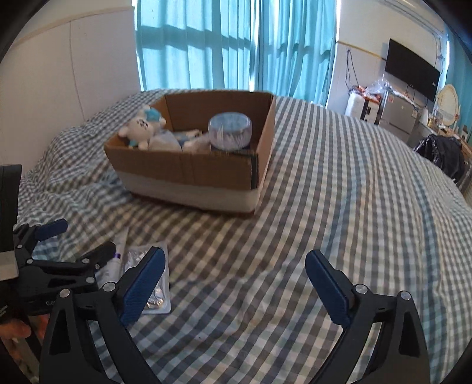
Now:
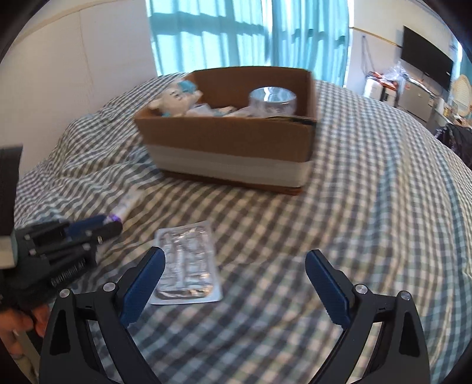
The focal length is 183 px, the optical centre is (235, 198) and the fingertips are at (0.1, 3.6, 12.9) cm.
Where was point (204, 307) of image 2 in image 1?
[155, 318]
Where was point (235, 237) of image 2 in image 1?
[187, 257]
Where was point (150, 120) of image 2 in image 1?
[116, 150]
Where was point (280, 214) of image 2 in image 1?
[231, 238]
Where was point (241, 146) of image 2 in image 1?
[190, 177]
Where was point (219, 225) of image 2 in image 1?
[174, 246]
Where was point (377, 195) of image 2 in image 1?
[335, 218]
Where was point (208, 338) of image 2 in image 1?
[158, 343]
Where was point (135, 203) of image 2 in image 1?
[106, 222]
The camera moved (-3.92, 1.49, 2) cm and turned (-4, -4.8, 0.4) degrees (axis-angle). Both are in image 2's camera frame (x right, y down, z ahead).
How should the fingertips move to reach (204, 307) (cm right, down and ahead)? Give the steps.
Match in image 1: (155, 318)
Lens distortion: too large to triangulate
Depth by eye ≈ 13.7 cm
Right of the camera ≈ -2.7 cm
Down from the camera ≈ 9.5 cm
Offset = (right, down, depth) - fingertips = (-2.7, 9.5, 13.7) - (0.1, 3.6, 12.9) = (-2.8, 5.9, 0.8) cm
Between the fingers? no
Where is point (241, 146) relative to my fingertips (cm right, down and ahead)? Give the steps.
Match in image 1: (190, 177)
Lens distortion: small
With the camera's turn undone = (190, 177) rotated by (4, 4.8, -0.4) degrees = (205, 165)
Parallax in x = 205 - 241 = -36 px
Pixels from centre = 205 - 235 = -30 px
Depth = (focal length · move right - pixels from centre · move ahead) / parallax = (183 · (-3.92) - (-30) · 2) / (-36) = (-717.36 - (-60)) / (-36) = -657.36 / (-36) = 18.3 cm
Right of the camera ≈ 0.6 cm
Down from the camera ≈ -5.4 cm
Offset = (right, down, depth) - fingertips = (0.6, -5.4, 18.3) - (0.1, 3.6, 12.9) = (0.5, -9.0, 5.4) cm
Between the fingers? no
